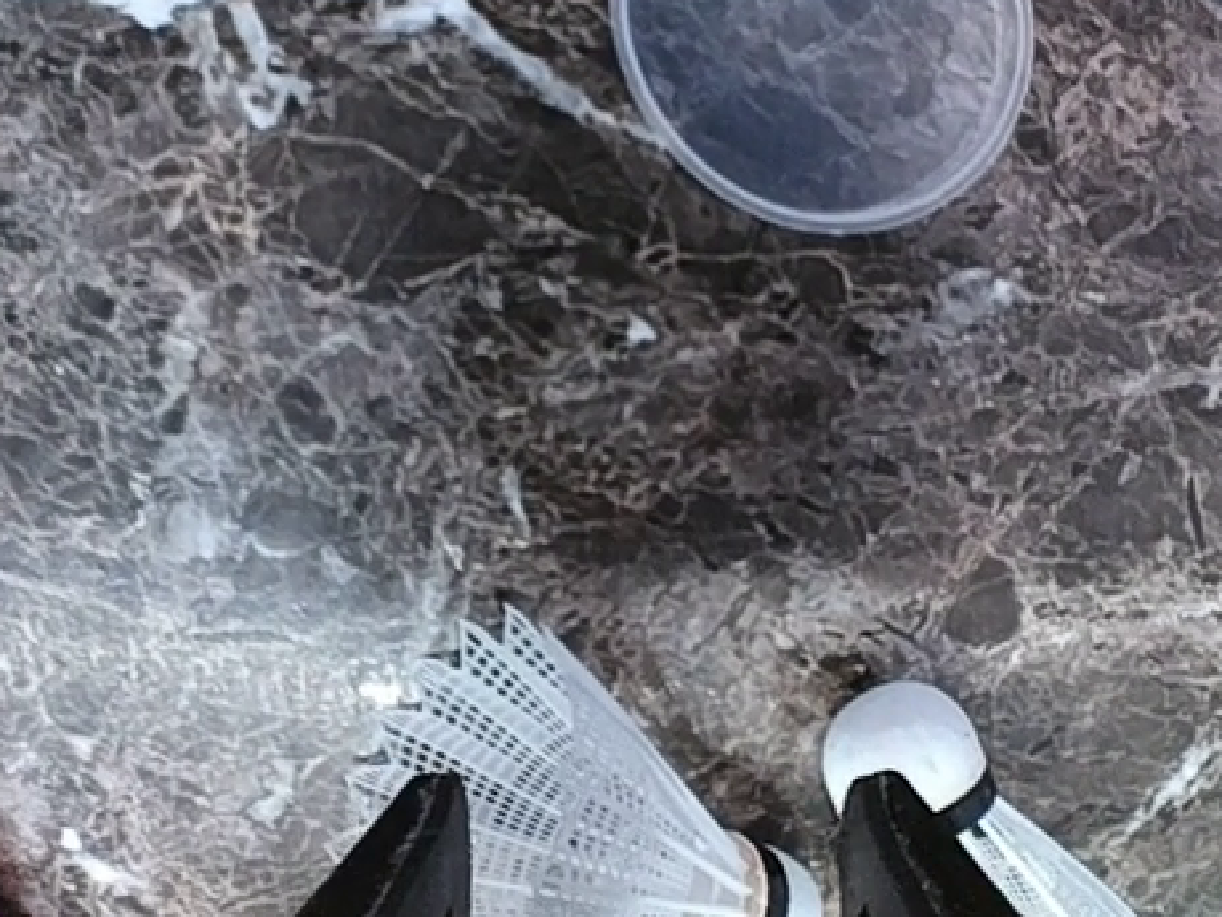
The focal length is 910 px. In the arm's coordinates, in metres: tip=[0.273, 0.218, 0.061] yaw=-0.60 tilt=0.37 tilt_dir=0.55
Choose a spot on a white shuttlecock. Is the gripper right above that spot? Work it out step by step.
White shuttlecock: pixel (904, 726)
Where the gripper would land: (610, 645)
Offset right in the image ≈ 0.045 m
Offset up in the image ≈ -0.012 m
Image right, in the arm's axes = (cos(yaw), sin(yaw)) = (cos(-0.60), sin(-0.60)) = (0.825, -0.565)
Image up, in the arm's axes = (-sin(yaw), cos(yaw)) = (0.565, 0.825)
Move = offset right × image right + offset up × image up = 0.045 × (0.825, -0.565) + (-0.012) × (0.565, 0.825) = (0.030, -0.035) m
New position = tip + move = (0.273, 0.218) + (0.030, -0.035) = (0.303, 0.183) m
Distance to move = √(0.030² + (-0.035)²) = 0.046 m
Lined up (within 0.02 m)? 0.046 ≥ 0.02, so no
